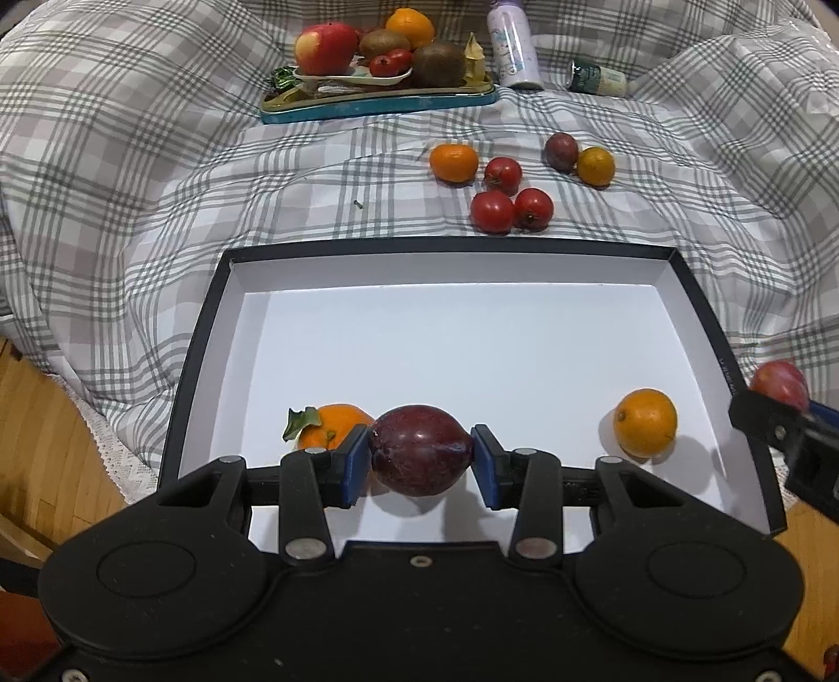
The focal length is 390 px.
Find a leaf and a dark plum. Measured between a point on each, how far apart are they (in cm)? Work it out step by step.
Leaf: at (301, 422), depth ≈ 17.2 cm
Dark plum: at (417, 449), depth ≈ 12.9 cm
Offset in the image plane ≈ 5.4 cm
Depth offset = 17.2 - 12.9 = 4.3 cm
Straight-line distance = sqrt(offset in the image plane^2 + depth offset^2) = sqrt(5.4^2 + 4.3^2) = 6.9 cm
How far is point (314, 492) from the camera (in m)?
0.08
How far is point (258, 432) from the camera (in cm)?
20.6
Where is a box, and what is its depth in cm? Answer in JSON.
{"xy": [698, 320], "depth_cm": 22.6}
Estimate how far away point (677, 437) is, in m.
0.21
